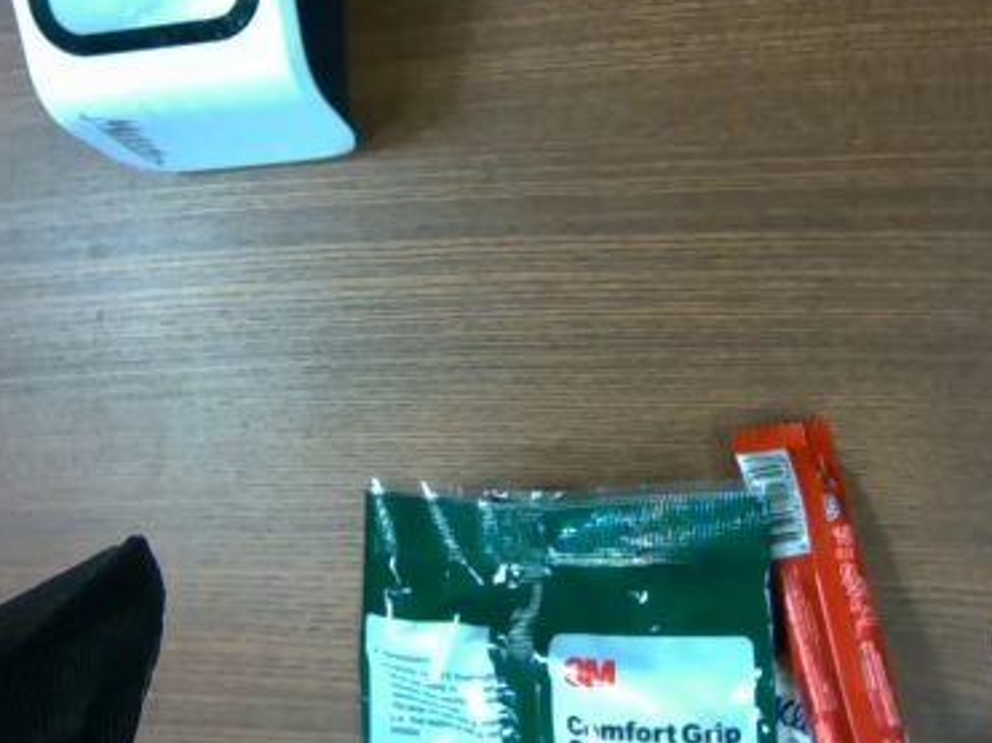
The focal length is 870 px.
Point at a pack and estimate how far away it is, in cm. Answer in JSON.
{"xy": [568, 608], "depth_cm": 26.0}
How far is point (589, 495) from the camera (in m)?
0.271
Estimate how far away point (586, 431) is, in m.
0.290
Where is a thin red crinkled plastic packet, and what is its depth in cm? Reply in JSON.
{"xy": [787, 453], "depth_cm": 27.0}
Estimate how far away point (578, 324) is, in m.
0.294
